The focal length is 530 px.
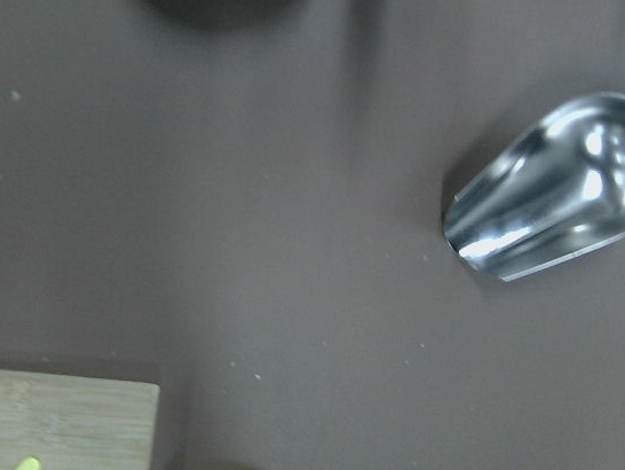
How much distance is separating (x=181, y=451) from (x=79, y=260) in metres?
0.148

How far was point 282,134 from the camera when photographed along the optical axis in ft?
1.184

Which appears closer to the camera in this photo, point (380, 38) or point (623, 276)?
point (380, 38)

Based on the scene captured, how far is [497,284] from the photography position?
387mm

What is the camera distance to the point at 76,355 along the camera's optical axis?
0.353 m

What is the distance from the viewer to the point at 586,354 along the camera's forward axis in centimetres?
39.8

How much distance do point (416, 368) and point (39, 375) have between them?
0.836 ft

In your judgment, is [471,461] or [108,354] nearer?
[108,354]

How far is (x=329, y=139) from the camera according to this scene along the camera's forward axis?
14.37 inches

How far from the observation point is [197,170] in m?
0.355

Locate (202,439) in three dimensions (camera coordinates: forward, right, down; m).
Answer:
(0.366, -0.077, 0.142)

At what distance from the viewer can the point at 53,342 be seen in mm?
350

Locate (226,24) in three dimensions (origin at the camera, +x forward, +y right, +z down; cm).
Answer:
(35.2, -5.8, -14.1)

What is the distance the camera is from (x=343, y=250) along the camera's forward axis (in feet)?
1.217

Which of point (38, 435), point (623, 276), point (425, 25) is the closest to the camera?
point (38, 435)

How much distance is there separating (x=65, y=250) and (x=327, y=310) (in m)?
0.181

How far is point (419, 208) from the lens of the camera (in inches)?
14.79

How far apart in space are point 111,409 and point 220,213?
146 millimetres

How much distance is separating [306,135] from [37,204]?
7.25 inches

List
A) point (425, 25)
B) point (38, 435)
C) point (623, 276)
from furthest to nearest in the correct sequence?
point (623, 276)
point (425, 25)
point (38, 435)

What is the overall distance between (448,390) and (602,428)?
126 millimetres

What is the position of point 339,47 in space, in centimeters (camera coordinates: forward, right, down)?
(36.2, 1.8, -12.8)

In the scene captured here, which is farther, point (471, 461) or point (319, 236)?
point (471, 461)
